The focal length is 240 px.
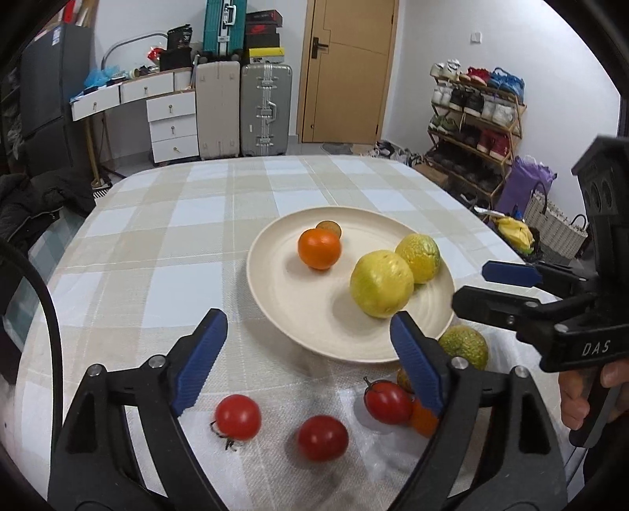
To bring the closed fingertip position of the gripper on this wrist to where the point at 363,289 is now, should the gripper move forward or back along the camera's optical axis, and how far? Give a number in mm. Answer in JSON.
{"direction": "forward", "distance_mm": 75}

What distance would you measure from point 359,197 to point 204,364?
1.351ft

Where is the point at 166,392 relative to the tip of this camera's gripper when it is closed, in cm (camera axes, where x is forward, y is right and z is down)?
(-7.2, -4.6, 1.3)

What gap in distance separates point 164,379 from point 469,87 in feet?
6.945

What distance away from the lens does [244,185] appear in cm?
44.2

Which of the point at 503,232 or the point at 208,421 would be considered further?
the point at 503,232

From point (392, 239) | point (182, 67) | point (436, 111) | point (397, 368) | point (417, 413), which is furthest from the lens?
point (436, 111)

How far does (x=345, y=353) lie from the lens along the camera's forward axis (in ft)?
0.612

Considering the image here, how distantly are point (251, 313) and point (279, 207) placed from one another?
0.678 feet

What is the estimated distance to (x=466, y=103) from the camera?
1.219 metres

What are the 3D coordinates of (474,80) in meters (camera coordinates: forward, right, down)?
(1.080, 1.164, -1.164)

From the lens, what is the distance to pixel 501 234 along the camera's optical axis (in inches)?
30.56

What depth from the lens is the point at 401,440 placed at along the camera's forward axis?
0.134 m

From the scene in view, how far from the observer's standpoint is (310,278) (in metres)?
0.263

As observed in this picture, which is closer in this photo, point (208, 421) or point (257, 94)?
point (208, 421)

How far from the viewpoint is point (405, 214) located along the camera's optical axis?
0.412 m

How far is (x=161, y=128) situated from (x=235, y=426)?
2011 mm

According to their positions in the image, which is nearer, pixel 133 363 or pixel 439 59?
pixel 133 363

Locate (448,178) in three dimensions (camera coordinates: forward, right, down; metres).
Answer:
(1.647, 1.126, -0.550)

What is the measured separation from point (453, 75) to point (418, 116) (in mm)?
692

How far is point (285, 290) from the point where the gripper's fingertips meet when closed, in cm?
11.8

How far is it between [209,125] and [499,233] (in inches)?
76.03

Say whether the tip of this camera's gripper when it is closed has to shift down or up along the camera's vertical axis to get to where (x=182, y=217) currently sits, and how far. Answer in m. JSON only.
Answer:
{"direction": "up", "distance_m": 0.080}

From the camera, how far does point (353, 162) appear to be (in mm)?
611

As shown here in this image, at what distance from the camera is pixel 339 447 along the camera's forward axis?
0.376 feet

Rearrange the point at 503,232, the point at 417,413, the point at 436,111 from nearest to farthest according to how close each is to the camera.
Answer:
the point at 417,413 < the point at 503,232 < the point at 436,111

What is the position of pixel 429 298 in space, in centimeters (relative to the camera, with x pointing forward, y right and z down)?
(24.6, 13.8, 5.9)
